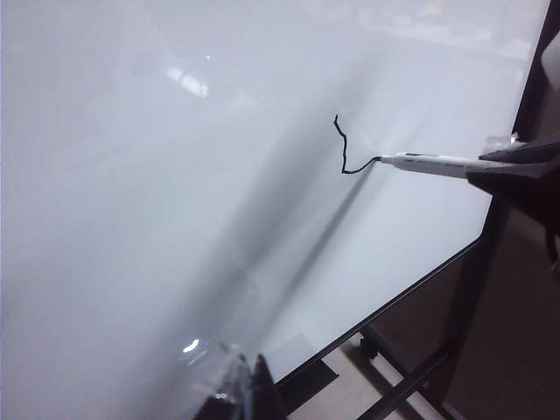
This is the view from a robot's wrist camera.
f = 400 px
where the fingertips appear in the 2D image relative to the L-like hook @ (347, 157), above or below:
below
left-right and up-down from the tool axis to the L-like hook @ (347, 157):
right: 5.8 centimeters / down: 4.4 centimeters
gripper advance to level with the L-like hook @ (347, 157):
25.4 centimeters
